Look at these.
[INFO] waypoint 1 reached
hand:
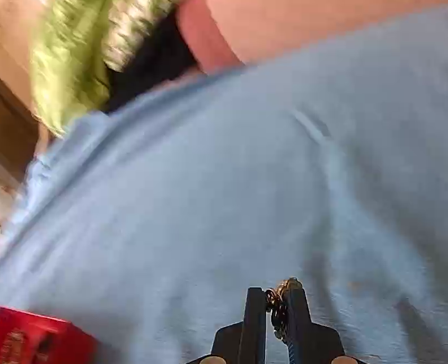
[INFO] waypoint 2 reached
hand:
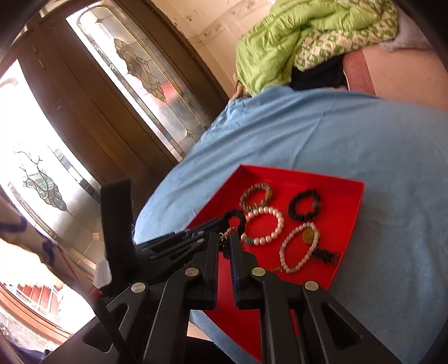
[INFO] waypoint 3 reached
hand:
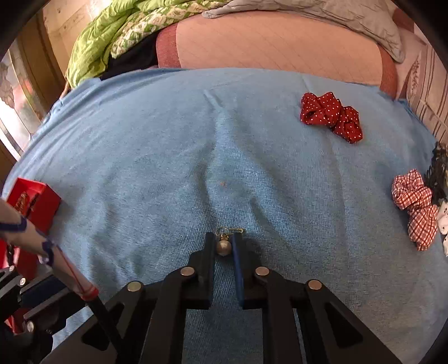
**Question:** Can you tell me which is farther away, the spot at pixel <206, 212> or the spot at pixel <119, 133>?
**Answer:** The spot at pixel <119, 133>.

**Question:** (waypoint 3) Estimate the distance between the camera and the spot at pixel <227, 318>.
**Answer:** Approx. 9.1 cm.

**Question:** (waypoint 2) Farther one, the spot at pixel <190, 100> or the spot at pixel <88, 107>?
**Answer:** The spot at pixel <190, 100>.

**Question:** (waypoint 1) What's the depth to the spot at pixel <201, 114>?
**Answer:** Approx. 47.2 cm.

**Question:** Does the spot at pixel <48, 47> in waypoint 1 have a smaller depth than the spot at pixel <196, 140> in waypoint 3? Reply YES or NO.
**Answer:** NO.

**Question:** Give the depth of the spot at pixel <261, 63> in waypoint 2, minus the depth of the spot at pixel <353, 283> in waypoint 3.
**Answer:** 43.6 cm.

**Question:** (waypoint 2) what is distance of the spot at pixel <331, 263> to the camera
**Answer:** Approx. 15.4 cm.

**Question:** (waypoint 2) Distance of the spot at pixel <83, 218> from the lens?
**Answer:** Approx. 72.8 cm.

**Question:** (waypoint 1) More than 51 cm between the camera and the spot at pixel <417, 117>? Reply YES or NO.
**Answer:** NO.

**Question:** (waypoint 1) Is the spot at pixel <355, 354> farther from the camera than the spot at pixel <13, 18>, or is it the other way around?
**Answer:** The spot at pixel <13, 18>.

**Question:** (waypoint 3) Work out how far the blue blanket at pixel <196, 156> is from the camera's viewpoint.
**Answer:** Approx. 17.4 cm.

